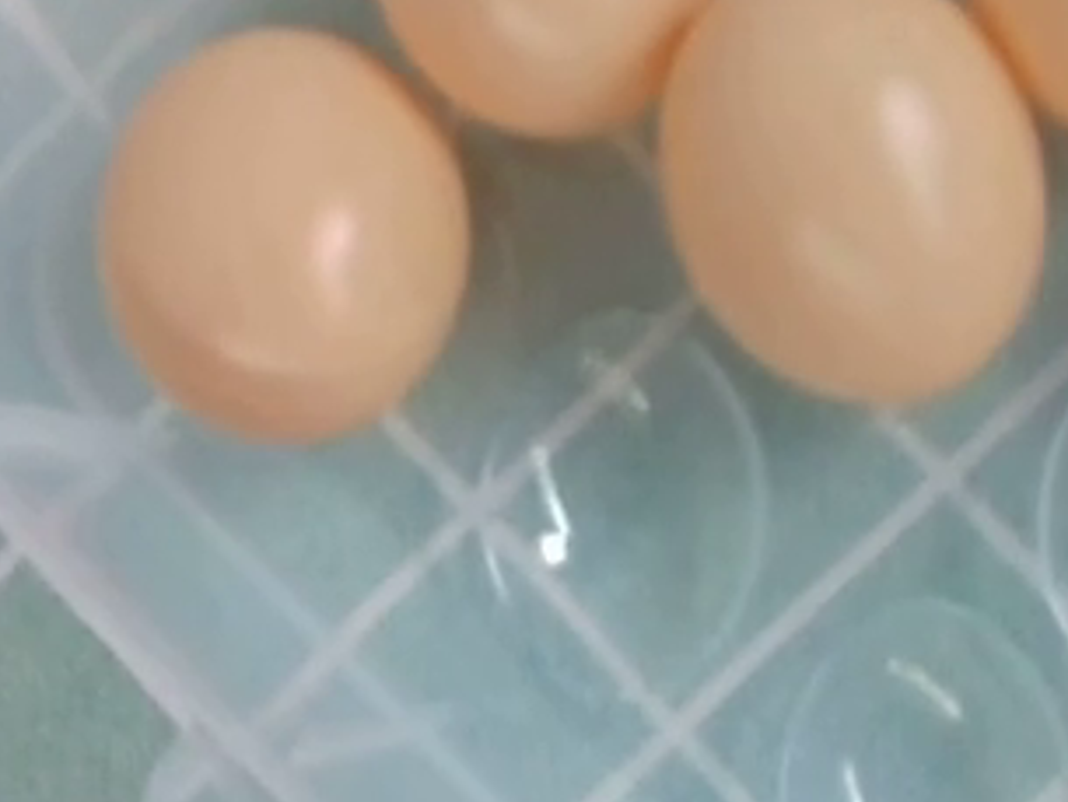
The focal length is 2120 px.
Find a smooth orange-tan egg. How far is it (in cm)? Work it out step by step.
Pixel: (281, 222)
Endpoints: (285, 33), (285, 439)
Size in the image = 439 - 33 = 406 px
True size ≈ 4.9 cm
Distance from the camera = focal length · true size / size in the image = 2120 · 4.9 / 406 = 25.6 cm
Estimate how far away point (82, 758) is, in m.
0.294
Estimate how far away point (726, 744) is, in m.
0.274
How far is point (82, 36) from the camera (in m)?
0.285
